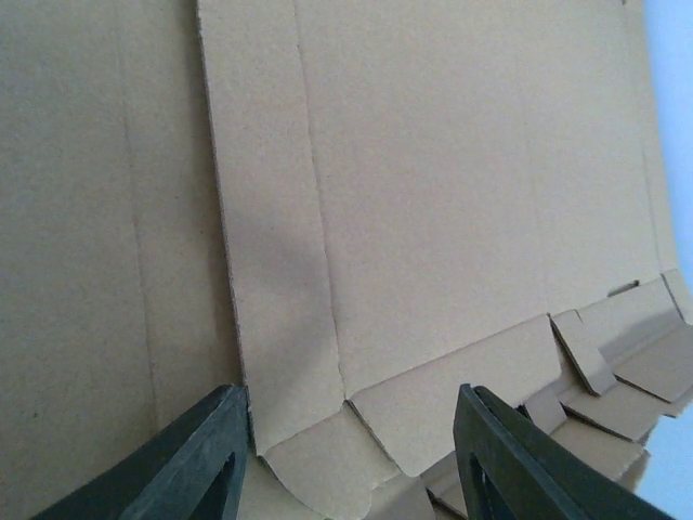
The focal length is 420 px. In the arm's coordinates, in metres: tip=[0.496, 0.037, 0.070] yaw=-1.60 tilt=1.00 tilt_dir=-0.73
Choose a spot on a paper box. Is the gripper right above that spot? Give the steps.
Paper box: at (455, 195)
Going straight down, the gripper lands at: (261, 403)
Gap right in the image ≈ 0.081 m
Gap up in the image ≈ 0.083 m
Image right, in the arm's axes = (cos(yaw), sin(yaw)) = (cos(-1.60), sin(-1.60)) = (-0.029, -1.000)
Image up, in the arm's axes = (-sin(yaw), cos(yaw)) = (1.000, -0.029)
Move = gap right * image right + gap up * image up = 0.081 * (-0.029, -1.000) + 0.083 * (1.000, -0.029) = (0.081, -0.083) m
Goal = tip + move = (0.496, 0.037) + (0.081, -0.083) = (0.577, -0.046) m
Length of the move = sqrt(0.081^2 + (-0.083)^2) = 0.116 m
Lined up (within 0.02 m)? 0.116 >= 0.02, so no
